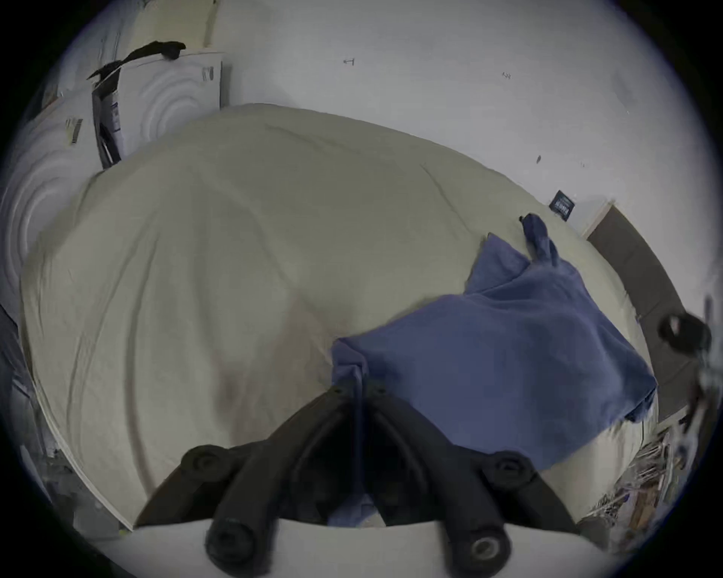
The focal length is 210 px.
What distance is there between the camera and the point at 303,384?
11.6 cm

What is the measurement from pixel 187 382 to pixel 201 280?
79 mm

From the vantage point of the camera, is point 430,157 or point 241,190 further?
point 430,157

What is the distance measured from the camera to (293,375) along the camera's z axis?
117 millimetres

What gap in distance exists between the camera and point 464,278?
0.20m

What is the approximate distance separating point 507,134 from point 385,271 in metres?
1.04

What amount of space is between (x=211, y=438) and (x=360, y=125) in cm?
82.2

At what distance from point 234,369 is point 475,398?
0.17 meters

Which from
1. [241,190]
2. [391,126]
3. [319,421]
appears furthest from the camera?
[391,126]

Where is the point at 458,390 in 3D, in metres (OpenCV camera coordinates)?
(0.068, 0.071, 0.131)

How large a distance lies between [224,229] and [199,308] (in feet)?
0.28

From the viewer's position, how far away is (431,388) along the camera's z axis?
0.13 meters

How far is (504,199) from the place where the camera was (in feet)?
1.50

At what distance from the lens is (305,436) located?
0.06 m

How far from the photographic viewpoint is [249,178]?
227 mm

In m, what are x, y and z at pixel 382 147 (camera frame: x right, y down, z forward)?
(0.046, -0.328, 0.420)

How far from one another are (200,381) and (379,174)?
0.34 metres

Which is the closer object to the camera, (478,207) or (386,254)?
(386,254)

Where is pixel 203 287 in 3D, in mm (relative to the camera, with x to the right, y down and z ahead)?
(-120, -2, 133)

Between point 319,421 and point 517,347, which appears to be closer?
point 319,421

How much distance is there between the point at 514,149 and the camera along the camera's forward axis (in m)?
0.68

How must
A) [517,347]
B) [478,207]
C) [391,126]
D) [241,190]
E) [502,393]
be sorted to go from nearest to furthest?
[502,393], [517,347], [241,190], [478,207], [391,126]

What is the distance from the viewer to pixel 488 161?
2.506ft
